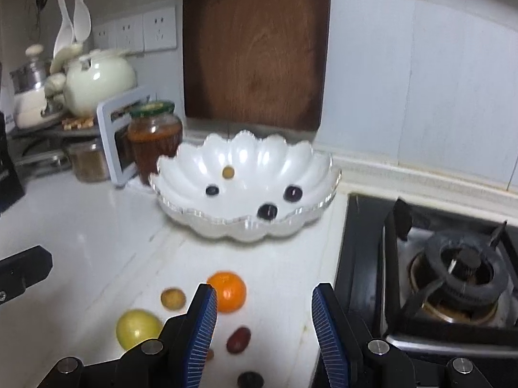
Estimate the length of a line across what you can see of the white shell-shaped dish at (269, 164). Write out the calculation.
Physical span ≈ 27.2 cm
Opposite edges: (151, 175), (333, 197)
Span in pixels = √((333 − 151)² + (197 − 175)²) = 183 px
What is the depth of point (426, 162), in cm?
49.2
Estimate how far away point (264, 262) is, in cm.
36.9
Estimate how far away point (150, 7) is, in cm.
47.6
